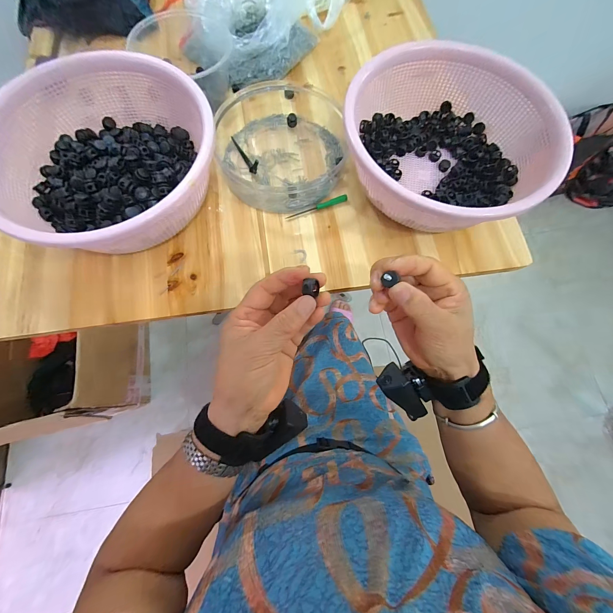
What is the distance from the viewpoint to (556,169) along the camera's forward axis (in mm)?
341

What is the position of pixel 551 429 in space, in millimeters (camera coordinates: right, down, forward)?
(971, 486, 1106)

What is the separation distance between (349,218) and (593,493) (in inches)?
56.06

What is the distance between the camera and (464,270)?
1.326 ft

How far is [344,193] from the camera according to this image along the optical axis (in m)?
0.43

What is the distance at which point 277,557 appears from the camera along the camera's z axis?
7.81 inches

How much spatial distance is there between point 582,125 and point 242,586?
1.80 meters

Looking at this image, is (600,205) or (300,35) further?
(600,205)

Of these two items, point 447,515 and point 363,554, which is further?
point 447,515

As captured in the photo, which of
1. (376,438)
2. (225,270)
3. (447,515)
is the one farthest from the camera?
(376,438)

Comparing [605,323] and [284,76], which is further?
[605,323]

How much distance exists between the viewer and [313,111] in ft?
1.58

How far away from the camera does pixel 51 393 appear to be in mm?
1006

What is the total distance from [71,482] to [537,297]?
191.2cm

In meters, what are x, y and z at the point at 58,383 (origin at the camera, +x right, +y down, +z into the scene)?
(-0.908, 0.281, 1.022)

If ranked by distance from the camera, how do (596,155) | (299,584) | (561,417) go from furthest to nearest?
(596,155), (561,417), (299,584)

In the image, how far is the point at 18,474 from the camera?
0.96 meters

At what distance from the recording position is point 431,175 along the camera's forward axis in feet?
1.47

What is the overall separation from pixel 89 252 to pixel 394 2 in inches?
29.81

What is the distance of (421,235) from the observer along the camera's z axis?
42.1cm

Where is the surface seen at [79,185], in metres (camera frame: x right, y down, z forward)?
(-0.293, -0.156, 0.360)

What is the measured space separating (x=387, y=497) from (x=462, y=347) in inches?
6.03

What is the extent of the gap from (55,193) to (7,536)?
123.4cm
